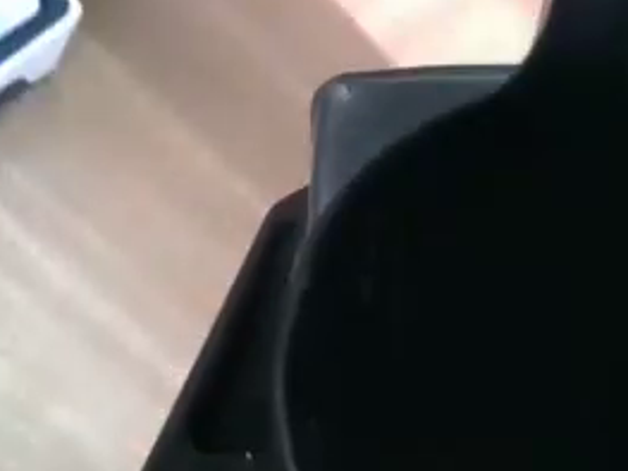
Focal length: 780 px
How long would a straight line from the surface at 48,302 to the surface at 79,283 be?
20 mm
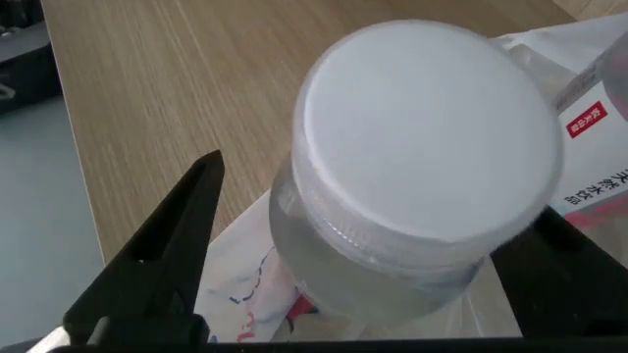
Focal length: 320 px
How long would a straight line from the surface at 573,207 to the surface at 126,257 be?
161 mm
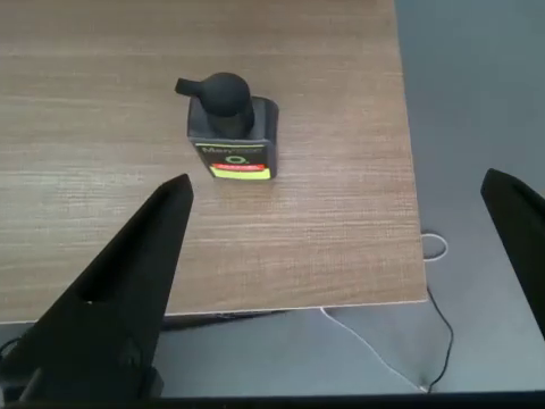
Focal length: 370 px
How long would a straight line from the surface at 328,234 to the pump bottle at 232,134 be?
138 mm
